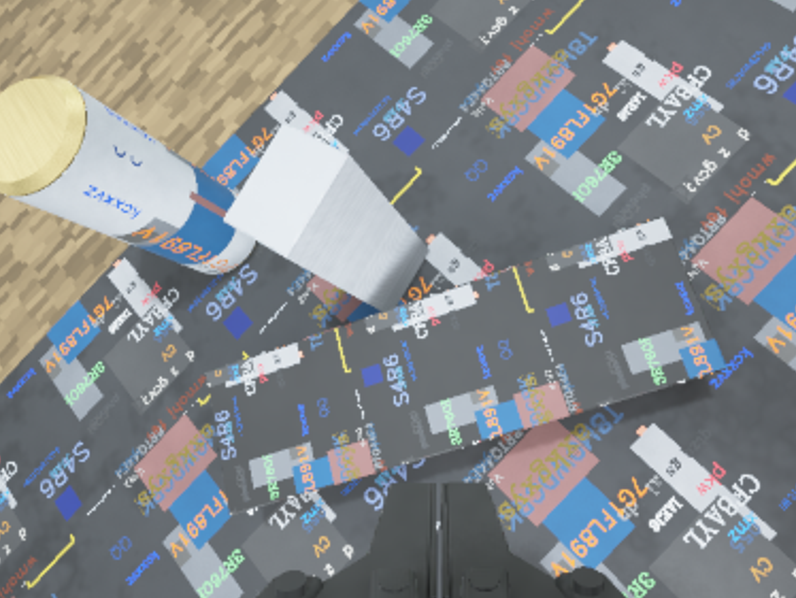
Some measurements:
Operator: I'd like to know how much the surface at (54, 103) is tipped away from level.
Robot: Around 1°
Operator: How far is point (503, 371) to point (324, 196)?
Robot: Around 4 inches
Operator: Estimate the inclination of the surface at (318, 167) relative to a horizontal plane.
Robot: Around 0°
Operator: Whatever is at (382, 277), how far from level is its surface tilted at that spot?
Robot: Around 90°
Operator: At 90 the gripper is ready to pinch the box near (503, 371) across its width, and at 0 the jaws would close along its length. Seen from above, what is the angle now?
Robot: Around 16°
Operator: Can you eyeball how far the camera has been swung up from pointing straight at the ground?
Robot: Around 21°
